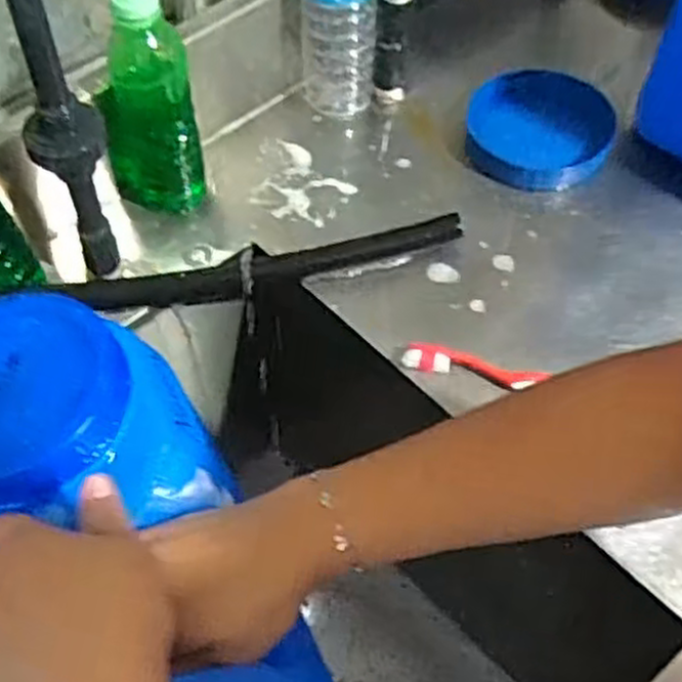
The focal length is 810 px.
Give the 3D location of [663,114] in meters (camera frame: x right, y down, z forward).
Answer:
(0.247, -0.173, 0.672)

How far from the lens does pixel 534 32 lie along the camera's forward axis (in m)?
0.873

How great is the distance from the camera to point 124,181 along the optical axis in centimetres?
68.0

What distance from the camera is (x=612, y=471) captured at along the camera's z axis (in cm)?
38.2

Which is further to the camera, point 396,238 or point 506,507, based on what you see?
point 396,238

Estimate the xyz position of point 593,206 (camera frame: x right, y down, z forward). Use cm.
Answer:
(20.2, -10.6, 68.7)

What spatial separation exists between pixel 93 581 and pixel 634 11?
0.828 metres

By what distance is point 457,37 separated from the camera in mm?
861

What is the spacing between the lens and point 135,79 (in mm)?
590

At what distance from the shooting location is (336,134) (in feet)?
2.422

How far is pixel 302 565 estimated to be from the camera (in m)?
0.362

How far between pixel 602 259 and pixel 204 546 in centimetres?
42.6

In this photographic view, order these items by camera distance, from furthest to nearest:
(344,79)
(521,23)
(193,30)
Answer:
(521,23) > (344,79) > (193,30)

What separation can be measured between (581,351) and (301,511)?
318mm

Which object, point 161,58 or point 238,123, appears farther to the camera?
point 238,123

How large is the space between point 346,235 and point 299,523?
1.095 ft

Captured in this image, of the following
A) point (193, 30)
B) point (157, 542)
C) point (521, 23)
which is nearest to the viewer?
point (157, 542)

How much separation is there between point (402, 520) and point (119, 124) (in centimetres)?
41.3

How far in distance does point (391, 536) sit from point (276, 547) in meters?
0.054

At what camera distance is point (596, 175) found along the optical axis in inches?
27.43

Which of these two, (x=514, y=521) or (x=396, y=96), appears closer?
(x=514, y=521)

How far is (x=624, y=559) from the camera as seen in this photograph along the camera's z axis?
514 mm

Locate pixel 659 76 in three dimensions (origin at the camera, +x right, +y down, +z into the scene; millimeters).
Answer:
(241, -199, 665)
